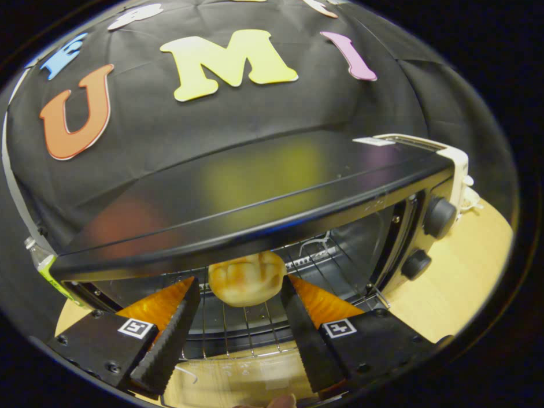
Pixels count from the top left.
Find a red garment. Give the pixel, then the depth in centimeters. I can't spot any red garment.
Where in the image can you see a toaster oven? (242, 198)
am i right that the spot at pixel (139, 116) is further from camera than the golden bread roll Yes
